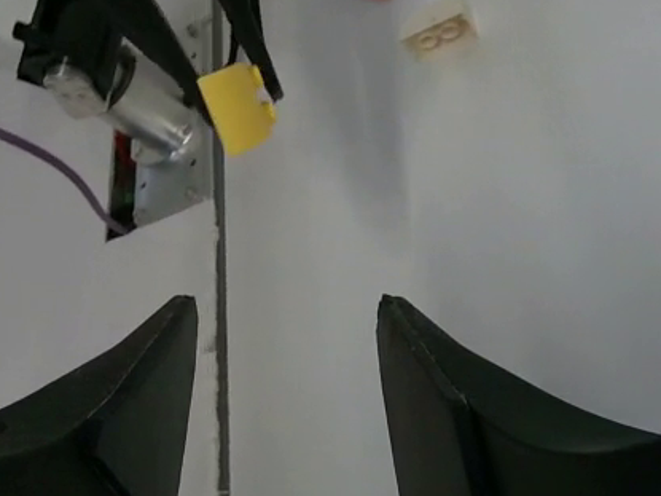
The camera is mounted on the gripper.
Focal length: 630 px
1. Can you tell how far the surface at (284, 47) is from the camera? Report lengths in cm. Digits only.
53.5
2. the depth at the surface at (378, 472)? Report lengths in cm. Digits only.
37.5
3. If you measured from the camera, would the surface at (5, 308) or the surface at (462, 255) be closer?
surface at (462, 255)
4. How far away from the viewer does the surface at (634, 364) sit? Report lengths in cm. Digits only.
32.4
